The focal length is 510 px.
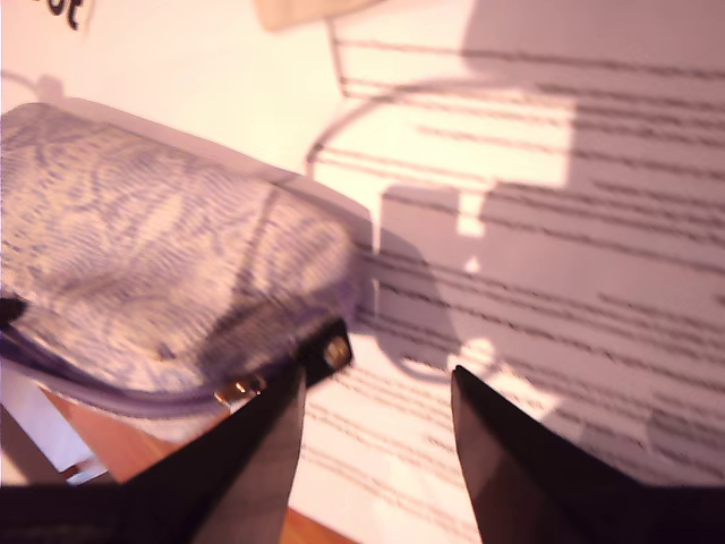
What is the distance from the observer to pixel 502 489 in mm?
95

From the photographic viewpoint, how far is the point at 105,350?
0.555 ft

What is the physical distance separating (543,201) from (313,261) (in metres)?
0.08

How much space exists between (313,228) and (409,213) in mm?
35

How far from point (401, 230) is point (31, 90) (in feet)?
0.75

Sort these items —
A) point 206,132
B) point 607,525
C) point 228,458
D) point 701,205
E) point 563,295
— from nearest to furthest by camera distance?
point 607,525 < point 228,458 < point 701,205 < point 563,295 < point 206,132

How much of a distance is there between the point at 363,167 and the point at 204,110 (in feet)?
0.27

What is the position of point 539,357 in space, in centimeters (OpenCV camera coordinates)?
(5.7, 2.8, 17.2)

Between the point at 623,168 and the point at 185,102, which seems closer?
the point at 623,168

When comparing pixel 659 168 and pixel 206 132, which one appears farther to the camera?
pixel 206 132

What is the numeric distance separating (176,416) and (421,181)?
0.364 feet

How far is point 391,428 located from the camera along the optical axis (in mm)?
206

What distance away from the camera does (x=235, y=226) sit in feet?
0.59

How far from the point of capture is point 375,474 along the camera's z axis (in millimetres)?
214

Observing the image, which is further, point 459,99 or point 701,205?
point 459,99

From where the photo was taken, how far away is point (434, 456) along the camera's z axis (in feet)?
0.65

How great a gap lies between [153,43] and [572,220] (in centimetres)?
19.2

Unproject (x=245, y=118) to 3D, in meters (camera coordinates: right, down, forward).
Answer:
(-0.051, -0.064, 0.211)

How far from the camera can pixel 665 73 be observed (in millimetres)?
140

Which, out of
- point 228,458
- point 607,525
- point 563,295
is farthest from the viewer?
point 563,295

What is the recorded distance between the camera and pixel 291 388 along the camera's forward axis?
115 millimetres

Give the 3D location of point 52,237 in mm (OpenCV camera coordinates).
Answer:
(-118, -14, 192)

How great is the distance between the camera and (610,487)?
7.7cm
